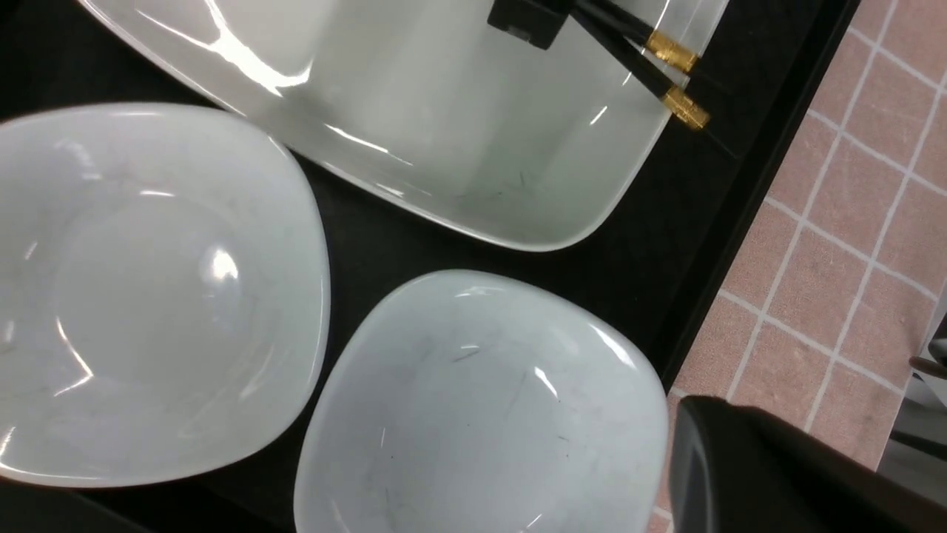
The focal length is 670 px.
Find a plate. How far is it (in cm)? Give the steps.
Position in the image: (166, 265)
Endpoints: (164, 105), (164, 480)
Span in pixels = 480 − 105 = 375 px
True span ≈ 13.0 cm
Distance = focal length × true span / span in pixels = 670 × 13.0 / 375 = 23.2 cm
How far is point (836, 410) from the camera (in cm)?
30.0
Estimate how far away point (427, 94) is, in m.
0.273
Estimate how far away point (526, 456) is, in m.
0.268
